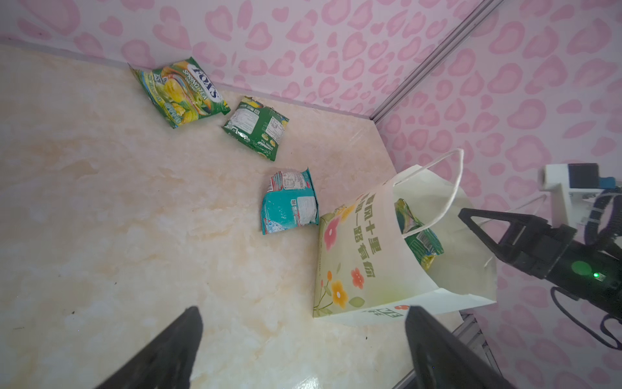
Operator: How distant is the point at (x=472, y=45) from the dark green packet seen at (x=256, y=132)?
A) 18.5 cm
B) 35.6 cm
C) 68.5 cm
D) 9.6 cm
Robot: C
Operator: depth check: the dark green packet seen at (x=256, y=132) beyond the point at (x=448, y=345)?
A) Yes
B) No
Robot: A
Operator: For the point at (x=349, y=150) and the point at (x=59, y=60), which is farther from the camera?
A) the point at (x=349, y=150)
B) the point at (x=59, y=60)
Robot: A
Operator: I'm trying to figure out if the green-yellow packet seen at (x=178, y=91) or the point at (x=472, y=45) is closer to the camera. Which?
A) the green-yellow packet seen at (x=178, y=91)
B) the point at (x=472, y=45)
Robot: A
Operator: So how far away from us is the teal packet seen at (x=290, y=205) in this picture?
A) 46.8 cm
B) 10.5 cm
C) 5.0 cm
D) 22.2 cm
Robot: A
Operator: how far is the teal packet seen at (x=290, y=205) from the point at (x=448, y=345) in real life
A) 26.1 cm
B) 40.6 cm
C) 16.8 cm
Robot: B
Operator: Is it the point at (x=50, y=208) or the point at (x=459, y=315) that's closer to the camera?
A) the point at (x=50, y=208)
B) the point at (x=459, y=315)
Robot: A
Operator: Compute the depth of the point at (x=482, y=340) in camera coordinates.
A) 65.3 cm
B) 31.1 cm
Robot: A
